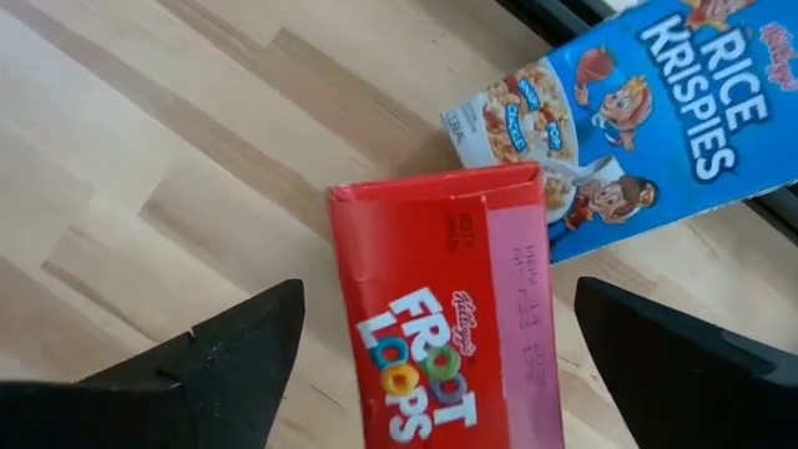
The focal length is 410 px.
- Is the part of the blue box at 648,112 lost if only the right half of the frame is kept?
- No
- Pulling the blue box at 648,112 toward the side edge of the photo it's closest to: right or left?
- Right
